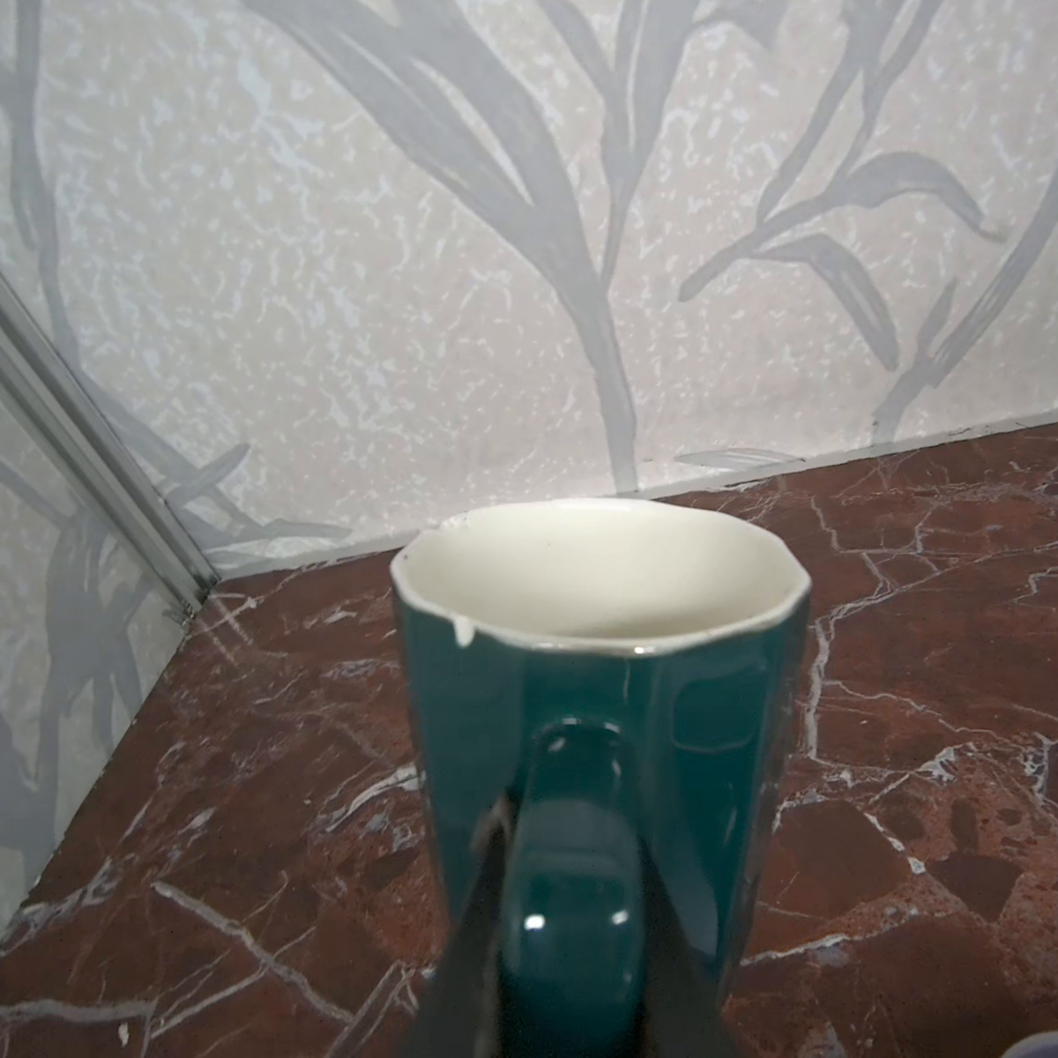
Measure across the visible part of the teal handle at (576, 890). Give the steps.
Actual size ≈ 1.6 cm
Opposite edges: (503, 890), (643, 890)
Apparent size = 643 − 503 = 140 px
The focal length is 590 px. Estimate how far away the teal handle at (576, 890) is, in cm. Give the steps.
Depth = focal length × actual size ÷ apparent size = 590 × 1.6 ÷ 140 = 6.7 cm
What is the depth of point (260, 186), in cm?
36.5
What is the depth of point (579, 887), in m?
0.065
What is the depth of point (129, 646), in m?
0.473
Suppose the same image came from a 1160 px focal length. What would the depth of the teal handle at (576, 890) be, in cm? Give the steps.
Depth = focal length × actual size ÷ apparent size = 1160 × 1.6 ÷ 140 = 13.3 cm
